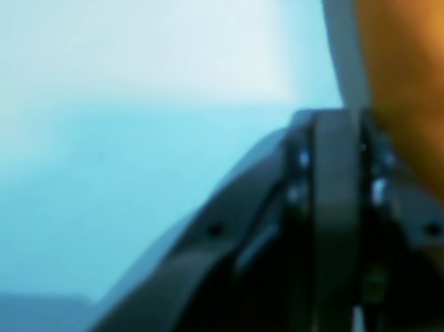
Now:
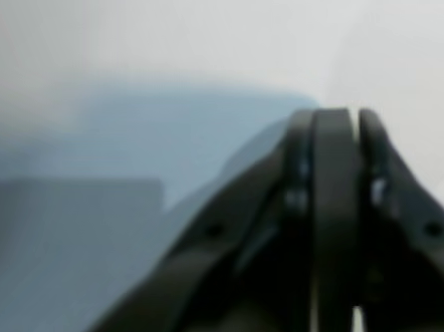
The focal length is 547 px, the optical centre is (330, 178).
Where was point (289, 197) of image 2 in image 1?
on the gripper
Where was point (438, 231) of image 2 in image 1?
on the gripper
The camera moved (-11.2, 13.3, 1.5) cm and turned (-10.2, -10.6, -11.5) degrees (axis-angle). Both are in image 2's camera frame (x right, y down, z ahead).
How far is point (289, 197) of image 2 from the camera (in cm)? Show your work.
Match in image 1: it moves with the camera, so can't triangulate
Depth ~ 9.4 cm
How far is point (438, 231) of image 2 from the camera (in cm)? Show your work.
Match in image 1: it moves with the camera, so can't triangulate
Depth ~ 8.8 cm
